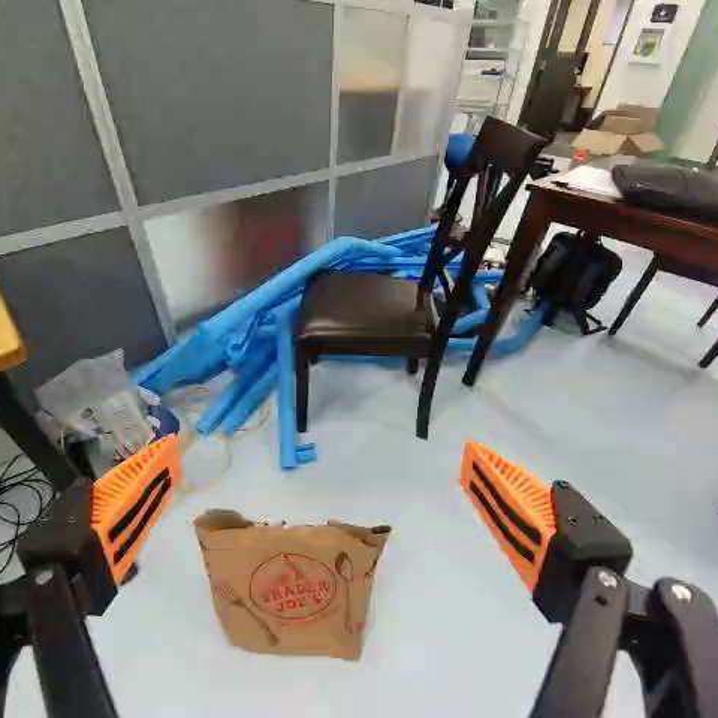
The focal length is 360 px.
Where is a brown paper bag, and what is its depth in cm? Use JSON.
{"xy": [290, 584], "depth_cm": 74.0}
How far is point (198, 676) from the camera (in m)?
0.769
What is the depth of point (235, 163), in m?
1.209
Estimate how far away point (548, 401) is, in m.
1.435
